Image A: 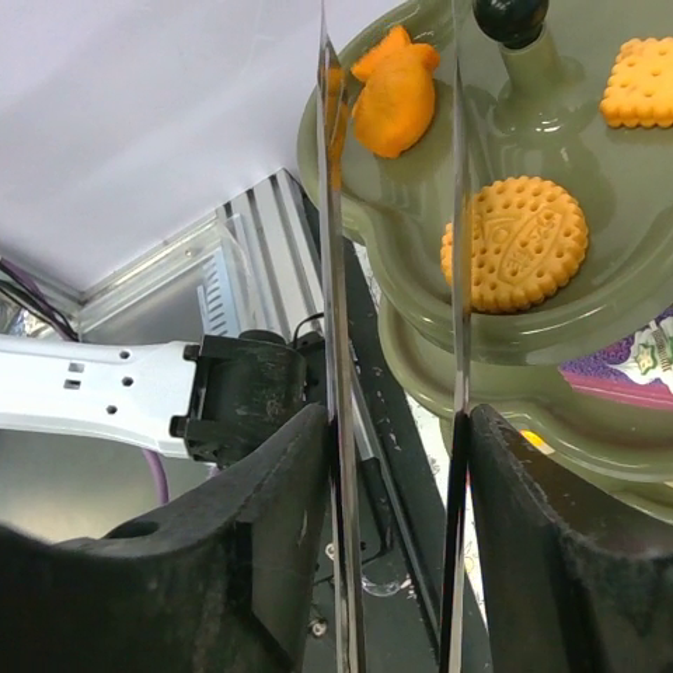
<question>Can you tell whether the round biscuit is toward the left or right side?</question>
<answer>right</answer>
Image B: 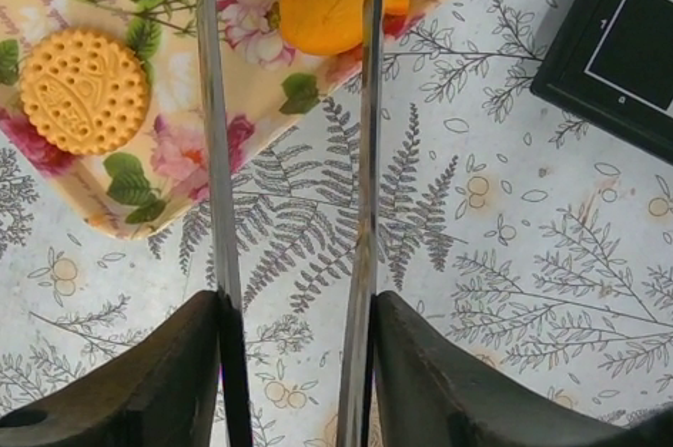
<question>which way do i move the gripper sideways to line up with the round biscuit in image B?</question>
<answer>left</answer>
